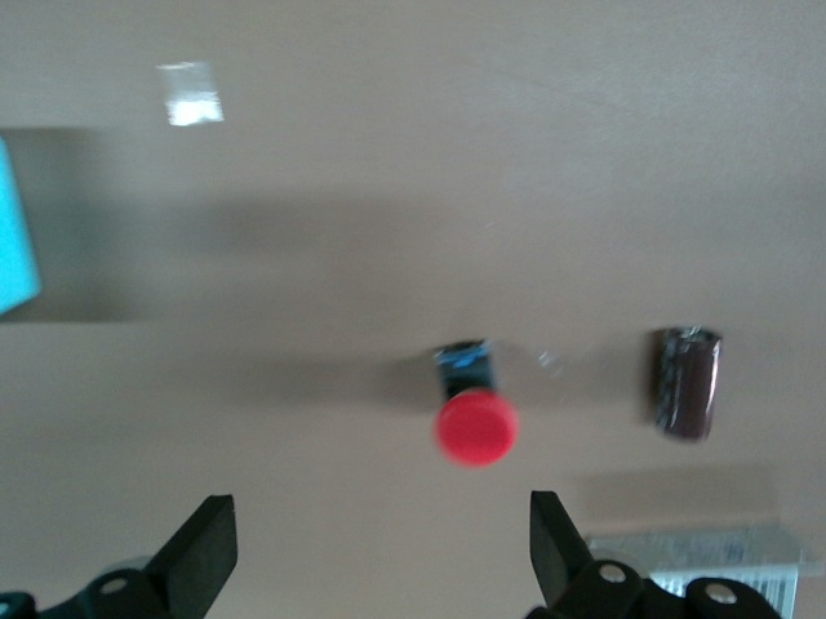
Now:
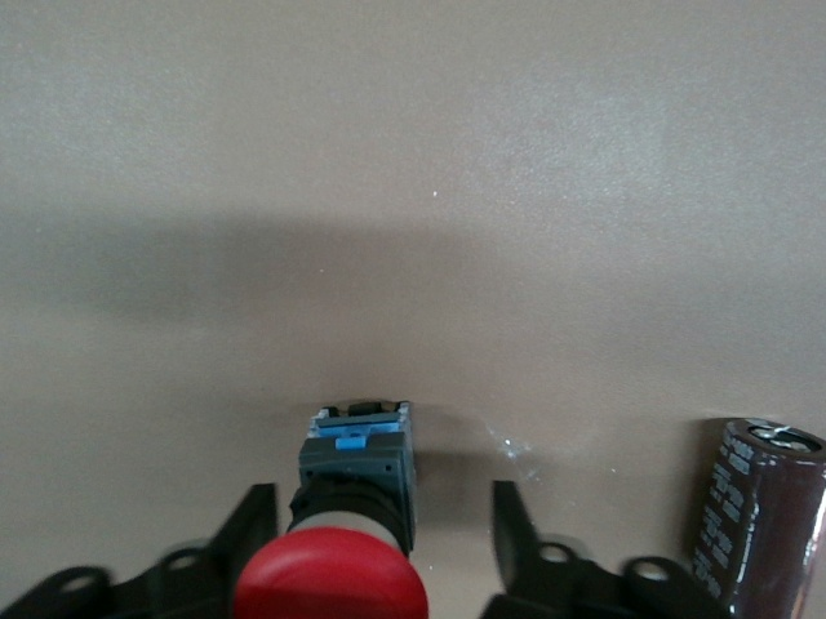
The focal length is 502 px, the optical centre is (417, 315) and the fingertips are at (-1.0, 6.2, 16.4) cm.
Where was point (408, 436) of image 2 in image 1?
[490, 357]
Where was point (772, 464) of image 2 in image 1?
[686, 351]
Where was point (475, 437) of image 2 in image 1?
[525, 355]
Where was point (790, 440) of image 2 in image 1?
[698, 336]
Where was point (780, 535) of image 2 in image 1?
[694, 385]
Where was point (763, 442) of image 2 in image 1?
[682, 341]
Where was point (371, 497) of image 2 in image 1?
[481, 384]
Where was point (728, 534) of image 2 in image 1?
[670, 389]
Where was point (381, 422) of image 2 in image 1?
[475, 350]
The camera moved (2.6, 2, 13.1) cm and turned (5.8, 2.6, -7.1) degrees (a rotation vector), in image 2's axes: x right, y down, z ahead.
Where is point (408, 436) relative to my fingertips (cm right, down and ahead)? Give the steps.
Same point in image 1: (490, 357)
Lens distortion: small
Corrected for the turn = (490, 357) rotated by (-5.8, -2.6, 7.1) degrees = (459, 416)
Disparity in x = 459 - 408 = 51 px
Pixels from centre = 459 - 417 = 42 px
Depth = (focal length * move right - pixels from centre * move ahead) / disparity = (502 * 2.6 - 42 * 13.1) / 51 = (1305.2 - 550.2) / 51 = 755 / 51 = 14.8 cm
Right of the camera = (x - centre x) * depth / focal length = (408 - 417) * 14.8 / 502 = -0.3 cm
Down from the camera = (y - centre y) * depth / focal length = (436 - 315) * 14.8 / 502 = 3.6 cm
Offset = (right, down, depth) - fingertips = (-0.3, 3.6, 14.8) - (-1.0, 6.2, 16.4) = (0.7, -2.6, -1.6) cm
Between the fingers? no
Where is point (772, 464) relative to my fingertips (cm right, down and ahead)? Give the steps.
Same point in image 1: (686, 351)
Lens distortion: small
Corrected for the turn = (686, 351) rotated by (-5.8, -2.6, 7.1) degrees = (652, 433)
Disparity in x = 652 - 772 = -120 px
Pixels from centre = 652 - 417 = 235 px
Depth = (focal length * move right - pixels from centre * move ahead) / disparity = (502 * 2.6 - 235 * 13.1) / (-120) = (1305.2 - 3078.5) / (-120) = -1773.3 / (-120) = 14.8 cm
Right of the camera: about 10.6 cm
Down from the camera: about 4.5 cm
Offset = (right, down, depth) - fingertips = (10.6, 4.5, 14.8) - (-1.0, 6.2, 16.4) = (11.6, -1.7, -1.6) cm
Between the fingers? no
